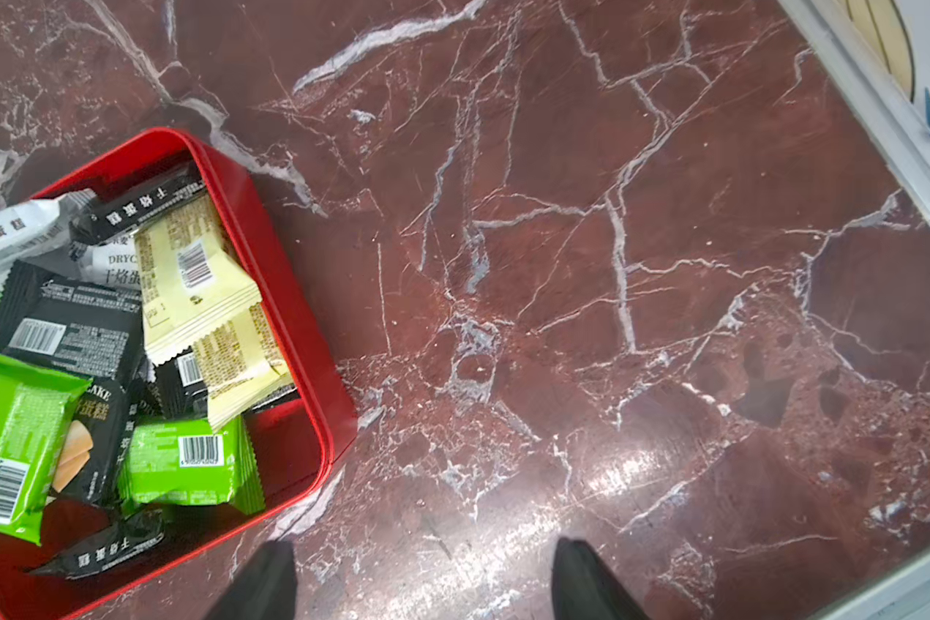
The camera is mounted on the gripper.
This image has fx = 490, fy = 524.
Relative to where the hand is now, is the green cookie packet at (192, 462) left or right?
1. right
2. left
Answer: 2.
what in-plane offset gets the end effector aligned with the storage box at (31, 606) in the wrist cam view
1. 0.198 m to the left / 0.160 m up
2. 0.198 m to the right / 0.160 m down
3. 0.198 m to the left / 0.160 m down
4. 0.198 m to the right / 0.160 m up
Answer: 3.
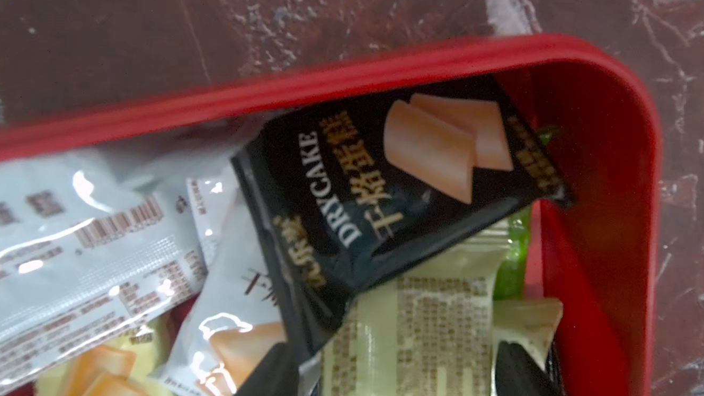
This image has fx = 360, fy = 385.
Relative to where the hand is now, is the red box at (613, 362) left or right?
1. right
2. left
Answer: 1.
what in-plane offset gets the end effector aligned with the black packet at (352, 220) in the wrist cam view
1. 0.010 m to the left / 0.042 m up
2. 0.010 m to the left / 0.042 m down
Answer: 1.
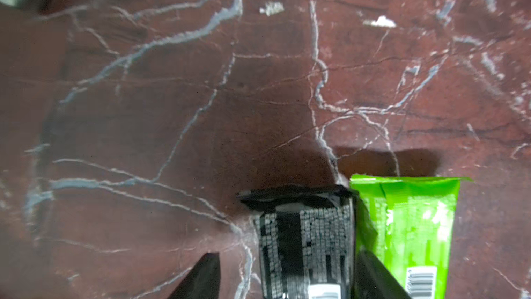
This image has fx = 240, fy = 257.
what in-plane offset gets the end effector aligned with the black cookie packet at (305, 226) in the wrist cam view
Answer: 0.008 m to the right / 0.005 m up
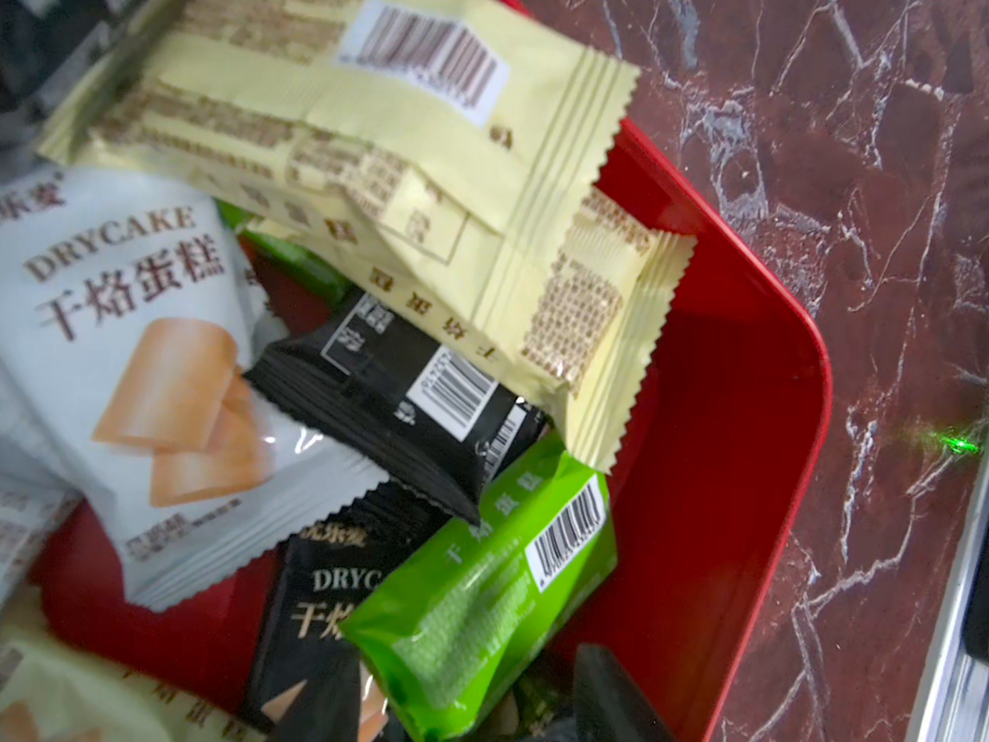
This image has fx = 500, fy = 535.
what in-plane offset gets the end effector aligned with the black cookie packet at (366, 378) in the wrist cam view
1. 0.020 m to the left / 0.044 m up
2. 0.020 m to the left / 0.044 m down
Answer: 1.
